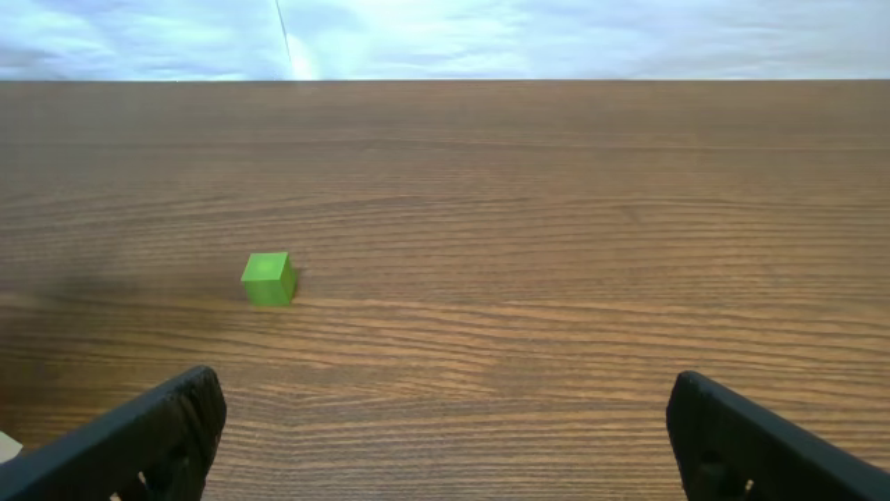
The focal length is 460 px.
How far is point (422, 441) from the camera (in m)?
0.24
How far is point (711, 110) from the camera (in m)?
0.52
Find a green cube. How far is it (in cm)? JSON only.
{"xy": [267, 276], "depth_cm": 30.9}
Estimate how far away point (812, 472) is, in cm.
6.4
